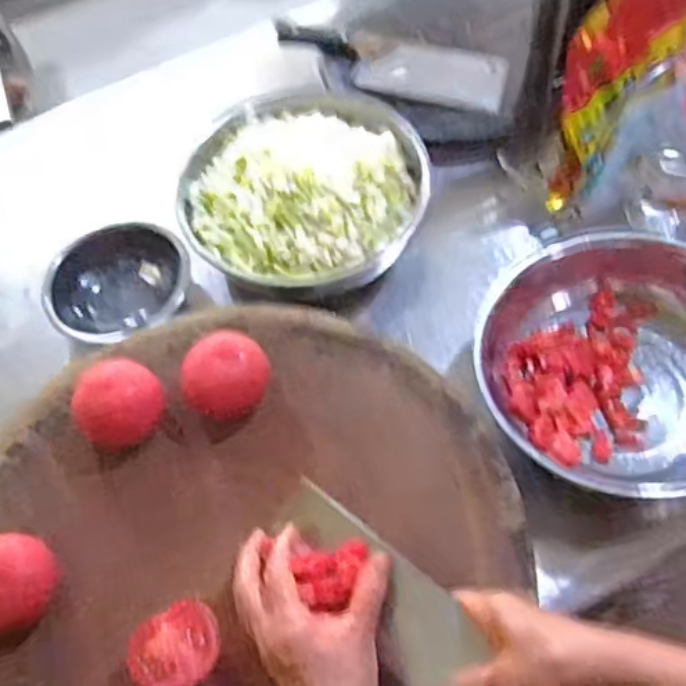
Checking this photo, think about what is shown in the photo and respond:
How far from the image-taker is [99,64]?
7.683 ft

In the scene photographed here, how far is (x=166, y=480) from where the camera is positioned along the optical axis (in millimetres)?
669

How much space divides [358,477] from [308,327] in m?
0.142

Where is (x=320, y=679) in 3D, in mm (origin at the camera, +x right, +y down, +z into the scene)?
(-14, 215, 508)

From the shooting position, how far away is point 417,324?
0.787 metres

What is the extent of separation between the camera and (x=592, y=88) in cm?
73.6

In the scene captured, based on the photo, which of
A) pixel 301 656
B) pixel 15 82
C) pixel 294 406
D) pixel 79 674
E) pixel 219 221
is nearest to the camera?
pixel 301 656

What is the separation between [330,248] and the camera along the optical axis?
0.754m

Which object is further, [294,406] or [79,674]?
[294,406]

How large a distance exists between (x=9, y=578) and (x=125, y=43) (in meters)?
2.132

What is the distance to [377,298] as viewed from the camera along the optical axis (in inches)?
32.26

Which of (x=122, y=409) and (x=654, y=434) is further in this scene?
(x=654, y=434)

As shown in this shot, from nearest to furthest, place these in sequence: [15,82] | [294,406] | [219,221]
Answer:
[294,406] < [219,221] < [15,82]

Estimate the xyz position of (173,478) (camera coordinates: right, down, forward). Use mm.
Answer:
(-143, 115, 670)

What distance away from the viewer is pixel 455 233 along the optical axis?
0.864 metres

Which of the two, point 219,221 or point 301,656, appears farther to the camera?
point 219,221

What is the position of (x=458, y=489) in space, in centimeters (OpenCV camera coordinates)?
(9.1, 11.6, 62.0)

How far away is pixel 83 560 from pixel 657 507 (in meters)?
0.494

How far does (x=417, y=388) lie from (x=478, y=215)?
0.982ft

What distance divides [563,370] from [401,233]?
0.209m

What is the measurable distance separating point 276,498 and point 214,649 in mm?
124

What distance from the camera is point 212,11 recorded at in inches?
95.85

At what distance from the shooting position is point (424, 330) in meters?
0.781
